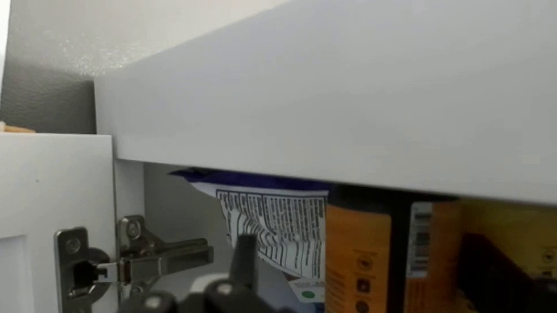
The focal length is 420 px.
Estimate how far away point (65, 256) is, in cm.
24.5
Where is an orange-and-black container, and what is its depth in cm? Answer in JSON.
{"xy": [393, 228], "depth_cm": 13.6}
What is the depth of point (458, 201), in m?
0.141
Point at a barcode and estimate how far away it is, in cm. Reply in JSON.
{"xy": [419, 239], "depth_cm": 13.6}
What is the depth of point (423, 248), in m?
0.136
